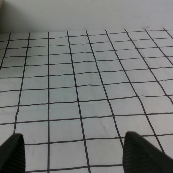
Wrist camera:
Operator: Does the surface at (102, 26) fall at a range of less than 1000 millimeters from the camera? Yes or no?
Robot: yes
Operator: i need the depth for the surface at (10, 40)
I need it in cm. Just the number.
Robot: 54.0
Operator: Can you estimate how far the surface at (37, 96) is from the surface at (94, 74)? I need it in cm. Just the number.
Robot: 11.9
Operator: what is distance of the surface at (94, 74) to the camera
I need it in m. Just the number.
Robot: 0.427
